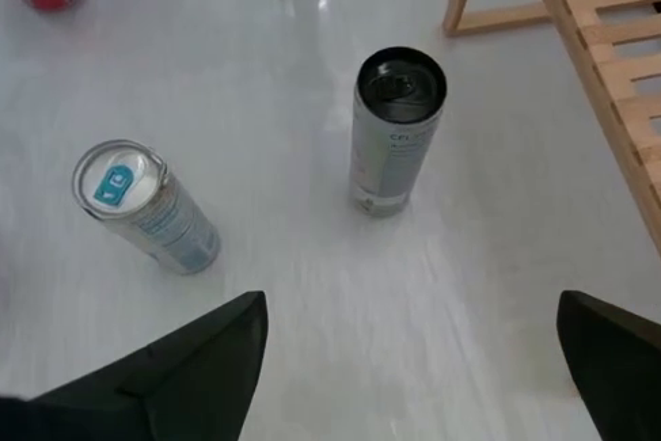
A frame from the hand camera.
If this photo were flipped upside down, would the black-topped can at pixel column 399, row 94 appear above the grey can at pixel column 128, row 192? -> no
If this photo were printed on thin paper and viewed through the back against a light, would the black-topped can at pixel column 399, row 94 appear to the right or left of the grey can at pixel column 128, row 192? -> left
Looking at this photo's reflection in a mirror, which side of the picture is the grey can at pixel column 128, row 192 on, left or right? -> right
